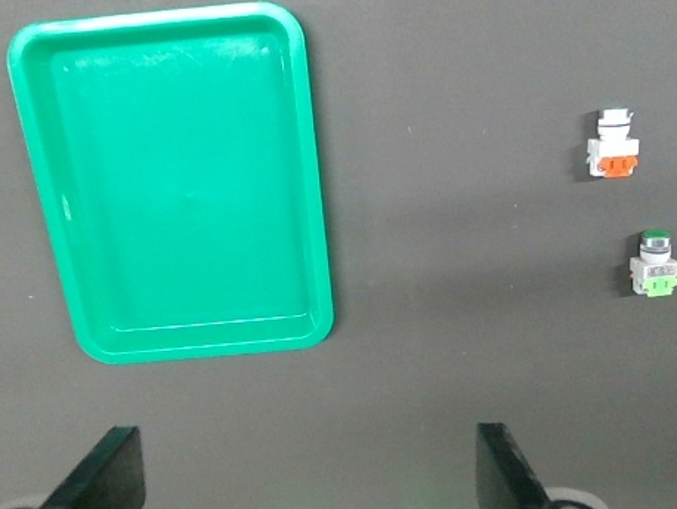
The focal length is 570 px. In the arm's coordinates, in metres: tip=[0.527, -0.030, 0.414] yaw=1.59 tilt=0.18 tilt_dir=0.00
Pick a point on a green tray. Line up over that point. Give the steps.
Green tray: at (173, 182)
Spot straight below the gripper: (338, 196)
Error right in the picture ≈ -0.162 m
Error up in the picture ≈ 0.017 m
Picture right, in the arm's axes = (cos(yaw), sin(yaw)) = (cos(1.59), sin(1.59)) = (-0.019, 1.000)
Picture up, in the arm's axes = (-sin(yaw), cos(yaw)) = (-1.000, -0.019)
Move = error right × picture right + error up × picture up = -0.162 × (-0.019, 1.000) + 0.017 × (-1.000, -0.019) = (-0.014, -0.162) m
New position = tip + move = (0.527, -0.030) + (-0.014, -0.162) = (0.513, -0.192) m
Distance to move = √((-0.014)² + (-0.162)²) = 0.163 m
Already lined up (within 0.02 m)? 0.163 ≥ 0.02, so no
